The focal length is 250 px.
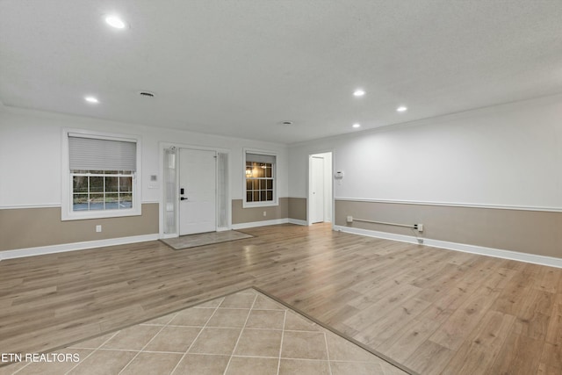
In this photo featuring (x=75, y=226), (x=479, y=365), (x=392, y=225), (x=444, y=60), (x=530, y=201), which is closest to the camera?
(x=479, y=365)

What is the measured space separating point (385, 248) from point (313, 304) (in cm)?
270

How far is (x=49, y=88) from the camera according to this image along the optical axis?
328 centimetres

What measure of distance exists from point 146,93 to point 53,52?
113cm

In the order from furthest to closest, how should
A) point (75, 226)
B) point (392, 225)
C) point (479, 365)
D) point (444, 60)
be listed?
point (392, 225) → point (75, 226) → point (444, 60) → point (479, 365)

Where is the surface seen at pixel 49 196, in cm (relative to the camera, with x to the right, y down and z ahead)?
(-409, 16, 444)

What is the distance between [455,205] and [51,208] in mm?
7273

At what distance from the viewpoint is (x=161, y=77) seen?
117 inches

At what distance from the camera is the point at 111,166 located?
5.01 meters

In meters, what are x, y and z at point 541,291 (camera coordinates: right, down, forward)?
(2.96, 1.18, 2.85)

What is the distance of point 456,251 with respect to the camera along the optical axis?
177 inches

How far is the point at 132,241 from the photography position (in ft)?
17.1

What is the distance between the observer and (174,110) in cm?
425

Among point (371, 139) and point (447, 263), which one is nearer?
point (447, 263)

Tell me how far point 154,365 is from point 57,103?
4217mm

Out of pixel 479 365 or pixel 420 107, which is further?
pixel 420 107

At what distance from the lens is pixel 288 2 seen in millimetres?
1742

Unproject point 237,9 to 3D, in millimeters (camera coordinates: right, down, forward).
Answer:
(-314, -1286, 1811)

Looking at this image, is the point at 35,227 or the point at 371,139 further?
the point at 371,139

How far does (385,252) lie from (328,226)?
9.41 feet

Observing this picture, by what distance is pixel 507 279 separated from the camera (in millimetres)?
3197

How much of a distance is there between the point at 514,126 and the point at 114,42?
547 centimetres

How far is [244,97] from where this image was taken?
362 cm
